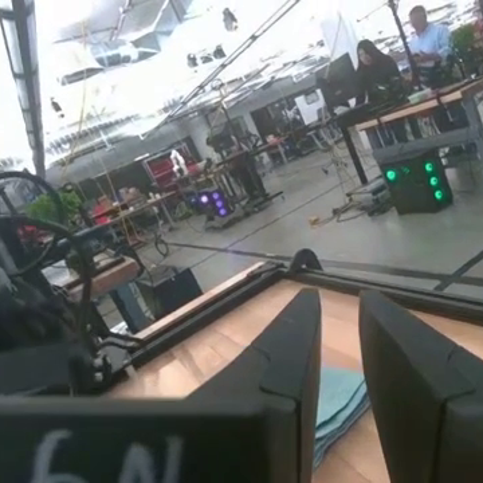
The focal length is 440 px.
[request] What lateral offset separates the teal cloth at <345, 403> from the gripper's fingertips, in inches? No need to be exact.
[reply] right by 1
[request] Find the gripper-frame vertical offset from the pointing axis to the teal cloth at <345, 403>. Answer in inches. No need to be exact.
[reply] down by 8
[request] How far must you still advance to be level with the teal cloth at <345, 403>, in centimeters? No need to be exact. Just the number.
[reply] 21
